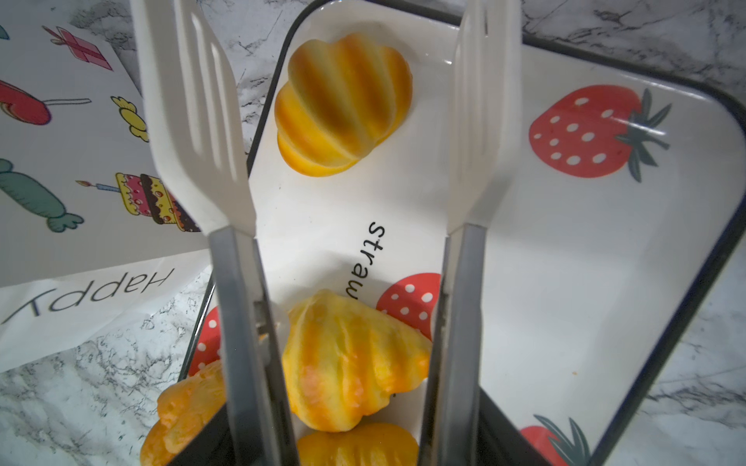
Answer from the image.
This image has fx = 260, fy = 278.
* **sideways and up-down fingertip shift to the ridged oval roll at (343,104):** left: 17 mm, up: 80 mm
* **sideways and up-down fingertip shift to the tray at (565,261):** right: 112 mm, up: 3 mm
* **remaining fingertip advance to the croissant at (347,355):** 39 mm
* **end effector to the tray at (565,261) axial:** 67 mm
* **the croissant at (347,355) left or right of hand:** left
